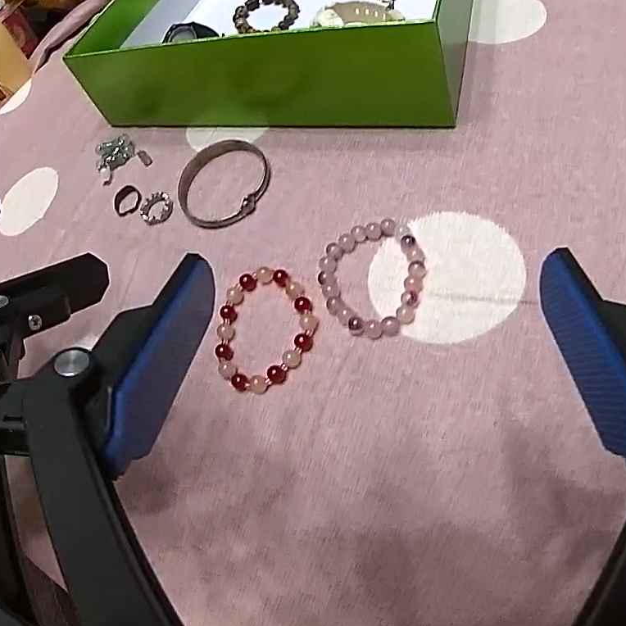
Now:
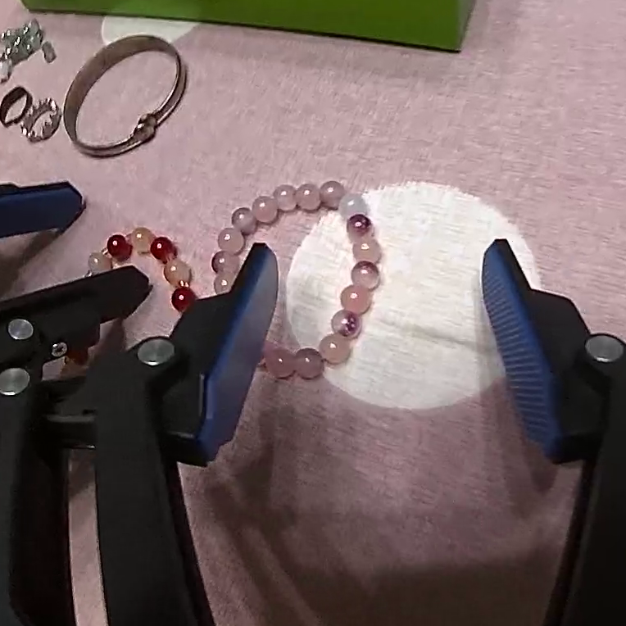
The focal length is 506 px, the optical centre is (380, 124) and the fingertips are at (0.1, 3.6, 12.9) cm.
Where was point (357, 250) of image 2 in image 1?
[410, 256]
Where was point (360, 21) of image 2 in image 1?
[384, 115]
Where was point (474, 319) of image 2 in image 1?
[489, 286]
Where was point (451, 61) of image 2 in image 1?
[450, 134]
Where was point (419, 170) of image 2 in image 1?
[439, 205]
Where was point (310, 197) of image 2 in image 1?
[374, 231]
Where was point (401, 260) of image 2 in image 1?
[437, 259]
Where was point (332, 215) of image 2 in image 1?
[389, 239]
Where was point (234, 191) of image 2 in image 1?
[322, 235]
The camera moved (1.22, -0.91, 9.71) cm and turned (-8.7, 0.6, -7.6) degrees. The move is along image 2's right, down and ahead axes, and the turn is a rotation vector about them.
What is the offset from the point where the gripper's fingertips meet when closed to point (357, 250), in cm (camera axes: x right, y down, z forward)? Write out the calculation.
Same point in image 1: (410, 256)
Lens distortion: small
Without the rotation = (410, 256) rotated by (8.7, -0.6, 7.6) degrees = (392, 179)
Parallax in y = 179 - 250 = -71 px
Pixels from centre = 179 - 124 = 55 px
Depth = (focal length · move down - pixels from centre · move ahead) / parallax = (506 · (-0.91) - 55 · 9.71) / (-71) = (-460.46 - 534.05) / (-71) = -994.51 / (-71) = 14.0 cm
Right of the camera = (x - centre x) · depth / focal length = (357 - 380) · 14.0 / 506 = -0.6 cm
Down from the camera = (y - centre y) · depth / focal length = (250 - 124) · 14.0 / 506 = 3.5 cm
Offset = (right, down, depth) - fingertips = (-0.6, 3.5, 14.0) - (0.1, 3.6, 12.9) = (-0.7, -0.1, 1.1) cm
Is that point where the fingertips would close? maybe
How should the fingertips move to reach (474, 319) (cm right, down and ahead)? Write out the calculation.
Same point in image 1: (489, 286)
Lens distortion: large, but it mostly cancels out here
Without the rotation = (489, 286) rotated by (8.7, -0.6, 7.6) degrees = (463, 217)
Parallax in y = 217 - 319 = -102 px
Pixels from centre = 217 - 124 = 93 px
Depth = (focal length · move down - pixels from centre · move ahead) / parallax = (506 · (-0.91) - 93 · 9.71) / (-102) = (-460.46 - 903.03) / (-102) = -1363.49 / (-102) = 13.4 cm
Right of the camera ≈ 2.6 cm
Down from the camera ≈ 5.5 cm
Offset = (right, down, depth) - fingertips = (2.6, 5.5, 13.4) - (0.1, 3.6, 12.9) = (2.5, 1.9, 0.5) cm
Is that point where the fingertips would close? no
